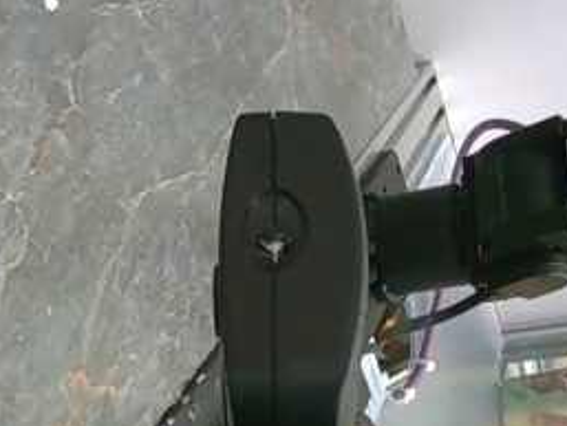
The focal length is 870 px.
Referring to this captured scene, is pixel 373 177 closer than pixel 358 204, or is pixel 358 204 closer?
pixel 358 204

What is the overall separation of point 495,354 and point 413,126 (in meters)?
0.260

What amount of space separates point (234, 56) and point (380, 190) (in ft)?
0.584

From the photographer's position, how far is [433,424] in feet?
2.028

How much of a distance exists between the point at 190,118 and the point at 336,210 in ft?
1.035

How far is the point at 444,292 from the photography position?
0.688 meters

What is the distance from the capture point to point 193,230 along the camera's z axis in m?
0.372

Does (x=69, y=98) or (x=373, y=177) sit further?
(x=373, y=177)

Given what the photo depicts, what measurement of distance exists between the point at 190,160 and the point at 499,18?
1.527 ft

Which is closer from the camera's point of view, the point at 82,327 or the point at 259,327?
the point at 259,327

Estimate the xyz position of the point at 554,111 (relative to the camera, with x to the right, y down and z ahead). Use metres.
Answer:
(0.245, -0.090, 0.786)

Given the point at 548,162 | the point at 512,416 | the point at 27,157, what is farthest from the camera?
the point at 512,416

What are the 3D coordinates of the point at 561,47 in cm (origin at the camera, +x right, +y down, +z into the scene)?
(24.0, -14.1, 75.9)

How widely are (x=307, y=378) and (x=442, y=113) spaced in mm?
757

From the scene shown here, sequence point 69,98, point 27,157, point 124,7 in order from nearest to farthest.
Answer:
point 27,157 → point 69,98 → point 124,7

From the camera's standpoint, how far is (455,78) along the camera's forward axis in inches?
31.28

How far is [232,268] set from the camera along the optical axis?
0.076 m

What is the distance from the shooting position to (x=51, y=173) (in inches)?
11.66

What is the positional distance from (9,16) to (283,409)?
252mm

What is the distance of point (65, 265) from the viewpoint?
292 millimetres

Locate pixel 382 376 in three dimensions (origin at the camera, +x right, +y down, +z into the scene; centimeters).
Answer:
(6.3, 10.4, 54.3)

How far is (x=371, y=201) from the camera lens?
0.532 meters

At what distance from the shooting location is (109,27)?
0.345 meters
